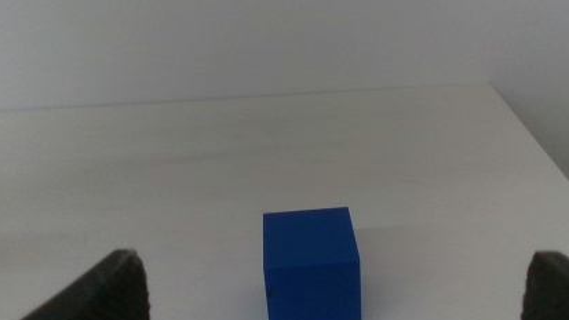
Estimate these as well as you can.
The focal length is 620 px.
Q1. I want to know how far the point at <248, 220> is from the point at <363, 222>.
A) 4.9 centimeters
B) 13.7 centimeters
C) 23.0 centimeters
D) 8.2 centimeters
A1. D

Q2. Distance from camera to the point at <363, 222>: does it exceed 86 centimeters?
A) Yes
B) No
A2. B

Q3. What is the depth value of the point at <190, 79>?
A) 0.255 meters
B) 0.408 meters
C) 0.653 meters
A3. C

